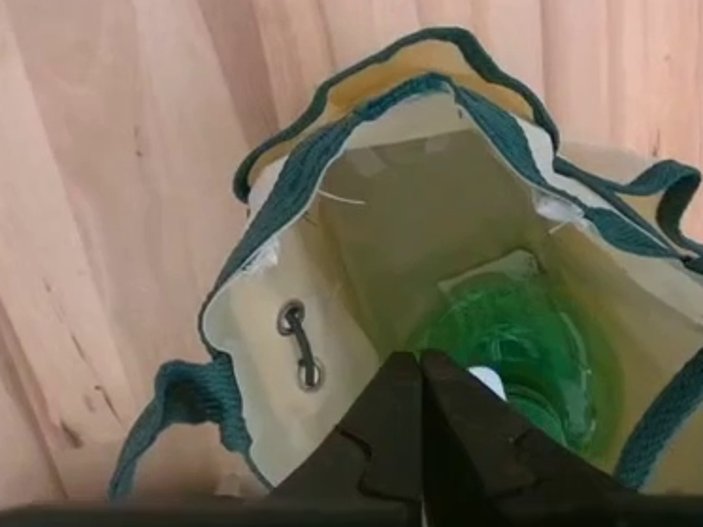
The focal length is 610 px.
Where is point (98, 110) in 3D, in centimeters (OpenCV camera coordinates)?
(-10.1, -6.2, 24.7)

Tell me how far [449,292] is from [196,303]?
0.375ft

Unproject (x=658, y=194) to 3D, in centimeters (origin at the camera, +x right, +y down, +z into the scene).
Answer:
(8.3, -1.9, 16.4)

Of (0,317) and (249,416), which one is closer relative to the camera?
(249,416)

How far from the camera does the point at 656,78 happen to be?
0.873 feet

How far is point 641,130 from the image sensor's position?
273 mm

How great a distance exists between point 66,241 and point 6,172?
0.036 meters

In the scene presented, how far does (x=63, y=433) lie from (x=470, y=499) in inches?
10.76

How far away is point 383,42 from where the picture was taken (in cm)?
25.0

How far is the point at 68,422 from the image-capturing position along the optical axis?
0.288 meters

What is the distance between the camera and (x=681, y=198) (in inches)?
6.64

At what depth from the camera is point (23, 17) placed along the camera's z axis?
23.4cm

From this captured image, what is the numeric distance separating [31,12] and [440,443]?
23.5 centimetres

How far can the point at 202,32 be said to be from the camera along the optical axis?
242 mm

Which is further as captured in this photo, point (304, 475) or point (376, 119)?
point (376, 119)

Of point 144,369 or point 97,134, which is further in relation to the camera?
point 144,369

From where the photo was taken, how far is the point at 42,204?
0.838ft

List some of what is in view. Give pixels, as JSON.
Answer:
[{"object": "green spray bottle", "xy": [517, 354]}]
